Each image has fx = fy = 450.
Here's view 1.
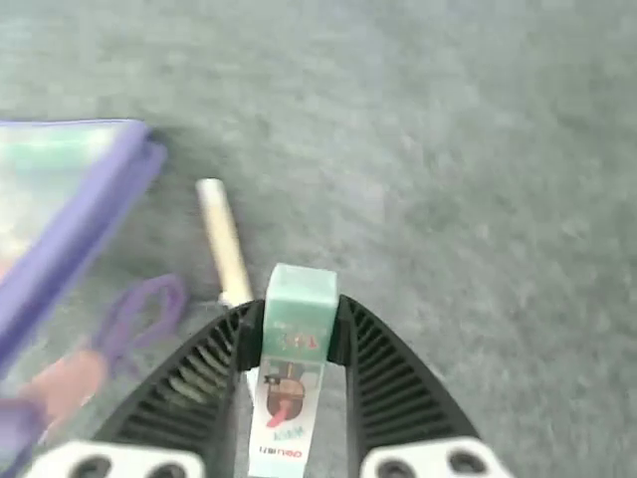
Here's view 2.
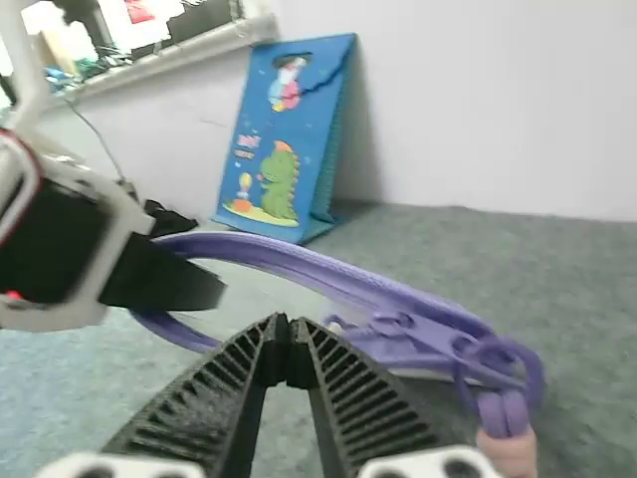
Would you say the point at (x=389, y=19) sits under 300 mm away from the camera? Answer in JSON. {"estimate": false}
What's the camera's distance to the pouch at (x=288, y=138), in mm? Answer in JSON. {"estimate_mm": 574}
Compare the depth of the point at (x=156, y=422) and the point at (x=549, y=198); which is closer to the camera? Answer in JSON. {"estimate": "point at (x=156, y=422)"}
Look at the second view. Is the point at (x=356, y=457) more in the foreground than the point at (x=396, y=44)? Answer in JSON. {"estimate": true}
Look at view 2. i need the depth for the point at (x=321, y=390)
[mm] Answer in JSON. {"estimate_mm": 98}
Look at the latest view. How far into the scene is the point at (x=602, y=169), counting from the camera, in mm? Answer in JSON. {"estimate_mm": 410}
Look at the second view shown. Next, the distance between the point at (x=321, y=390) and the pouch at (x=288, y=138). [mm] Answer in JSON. {"estimate_mm": 505}
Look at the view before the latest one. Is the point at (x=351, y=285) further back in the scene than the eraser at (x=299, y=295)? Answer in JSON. {"estimate": true}
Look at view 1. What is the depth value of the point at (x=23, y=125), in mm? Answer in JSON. {"estimate_mm": 270}
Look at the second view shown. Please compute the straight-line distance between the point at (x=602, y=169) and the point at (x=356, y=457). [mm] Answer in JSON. {"estimate_mm": 423}
